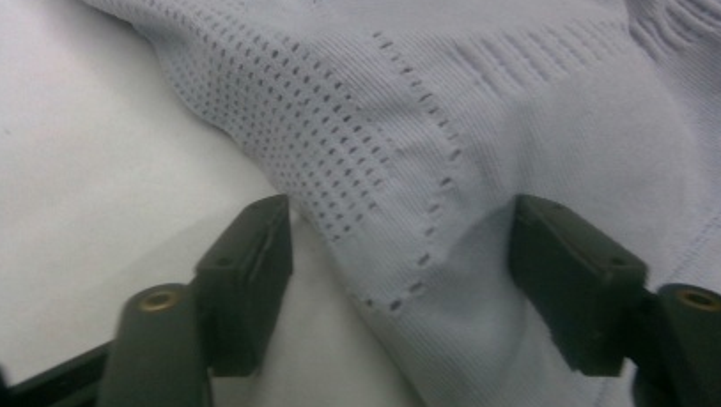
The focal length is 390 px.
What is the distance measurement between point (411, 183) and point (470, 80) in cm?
2.9

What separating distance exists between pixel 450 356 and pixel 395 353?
0.01m

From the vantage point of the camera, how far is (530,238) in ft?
0.28

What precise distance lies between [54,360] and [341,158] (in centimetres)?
7.8

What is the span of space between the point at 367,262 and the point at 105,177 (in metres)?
0.08

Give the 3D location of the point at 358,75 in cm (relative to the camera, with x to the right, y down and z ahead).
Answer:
(0.0, -2.9, 8.6)

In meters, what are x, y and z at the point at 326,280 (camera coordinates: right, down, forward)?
(-0.009, 0.021, 0.107)

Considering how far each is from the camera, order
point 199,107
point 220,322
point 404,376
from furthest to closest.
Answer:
point 199,107 → point 404,376 → point 220,322

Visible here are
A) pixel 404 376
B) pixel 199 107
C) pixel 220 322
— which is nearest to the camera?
pixel 220 322

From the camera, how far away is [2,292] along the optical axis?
0.295 feet

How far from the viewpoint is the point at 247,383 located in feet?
0.30

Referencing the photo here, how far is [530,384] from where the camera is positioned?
9.2 cm

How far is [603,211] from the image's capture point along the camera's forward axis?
9.8 centimetres

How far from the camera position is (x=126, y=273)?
0.10 meters

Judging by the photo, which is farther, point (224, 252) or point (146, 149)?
point (146, 149)

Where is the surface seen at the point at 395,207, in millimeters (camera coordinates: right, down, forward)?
(8, 1, 85)

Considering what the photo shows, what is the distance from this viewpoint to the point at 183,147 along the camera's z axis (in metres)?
0.12

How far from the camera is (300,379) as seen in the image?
96mm

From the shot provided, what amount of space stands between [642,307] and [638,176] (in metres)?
0.05

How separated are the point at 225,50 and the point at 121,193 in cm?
5.2

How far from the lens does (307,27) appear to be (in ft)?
0.29

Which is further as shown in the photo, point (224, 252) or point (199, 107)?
point (199, 107)
